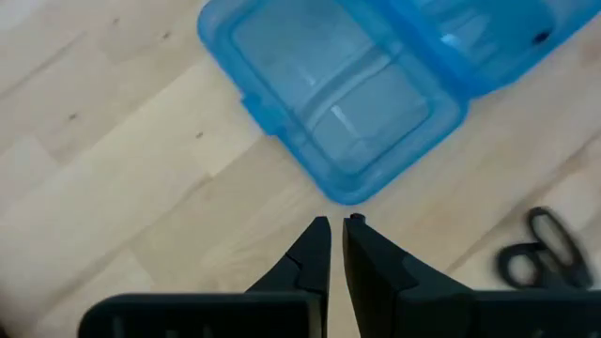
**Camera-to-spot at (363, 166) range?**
~26.1 cm

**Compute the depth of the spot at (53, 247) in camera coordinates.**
~25.9 cm

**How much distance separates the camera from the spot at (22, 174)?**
~26.4 cm

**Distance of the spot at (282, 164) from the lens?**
~26.3 cm

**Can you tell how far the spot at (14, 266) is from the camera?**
~25.8 cm

